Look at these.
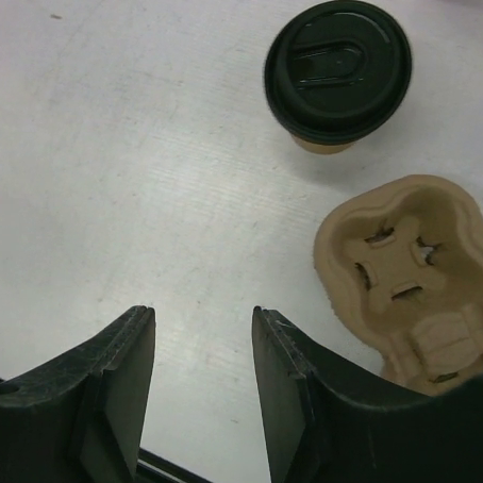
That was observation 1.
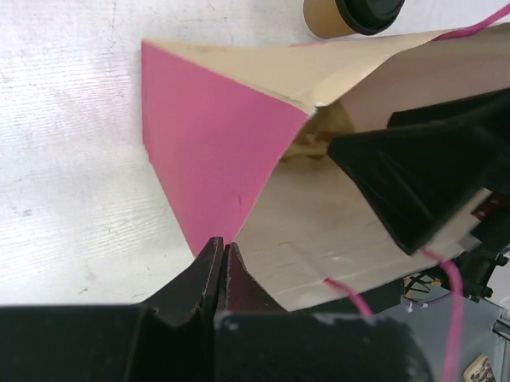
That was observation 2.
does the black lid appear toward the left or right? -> right
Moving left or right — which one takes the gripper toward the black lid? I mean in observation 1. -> right
